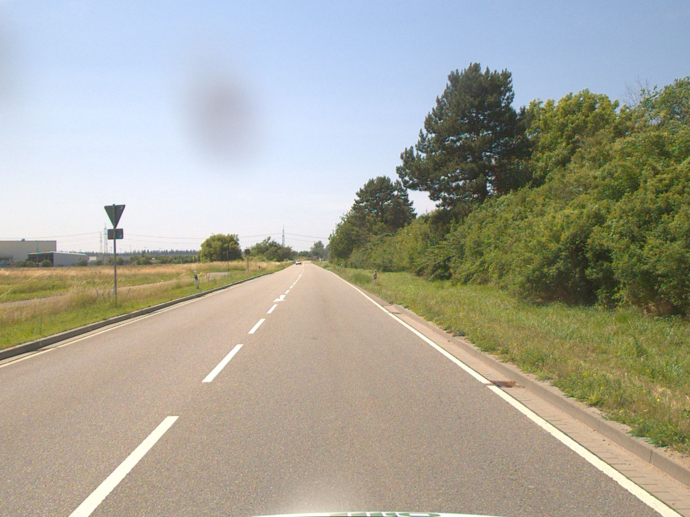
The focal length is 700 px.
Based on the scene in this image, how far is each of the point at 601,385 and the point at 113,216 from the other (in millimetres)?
18991

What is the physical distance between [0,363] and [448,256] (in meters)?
29.3

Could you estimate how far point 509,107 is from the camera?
144 ft

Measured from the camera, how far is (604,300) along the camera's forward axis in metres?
17.1

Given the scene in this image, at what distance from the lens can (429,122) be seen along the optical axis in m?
43.7

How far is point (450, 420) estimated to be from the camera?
6833 millimetres

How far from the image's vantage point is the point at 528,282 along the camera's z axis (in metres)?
20.2

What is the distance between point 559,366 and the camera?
8.82 meters

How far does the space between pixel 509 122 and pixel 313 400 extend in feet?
125

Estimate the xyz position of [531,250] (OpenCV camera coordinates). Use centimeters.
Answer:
(583, -23, 2177)

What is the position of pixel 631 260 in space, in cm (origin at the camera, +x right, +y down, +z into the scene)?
(625, 5, 1514)

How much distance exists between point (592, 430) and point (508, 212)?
92.8 feet

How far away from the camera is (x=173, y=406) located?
7.51m

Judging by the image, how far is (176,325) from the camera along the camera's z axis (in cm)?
1786

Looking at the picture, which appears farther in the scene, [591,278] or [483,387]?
[591,278]

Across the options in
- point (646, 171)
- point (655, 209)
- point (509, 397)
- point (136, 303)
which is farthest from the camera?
point (136, 303)

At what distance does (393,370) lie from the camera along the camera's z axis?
10.0 meters

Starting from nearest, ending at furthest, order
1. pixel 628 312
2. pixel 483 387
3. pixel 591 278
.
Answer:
pixel 483 387 → pixel 628 312 → pixel 591 278

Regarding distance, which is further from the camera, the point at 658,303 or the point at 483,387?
the point at 658,303

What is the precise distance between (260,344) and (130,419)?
6291 mm

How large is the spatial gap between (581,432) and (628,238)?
10549 millimetres

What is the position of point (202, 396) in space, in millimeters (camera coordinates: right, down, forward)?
(-1644, 1510, 8035)

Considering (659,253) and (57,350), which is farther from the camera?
(659,253)
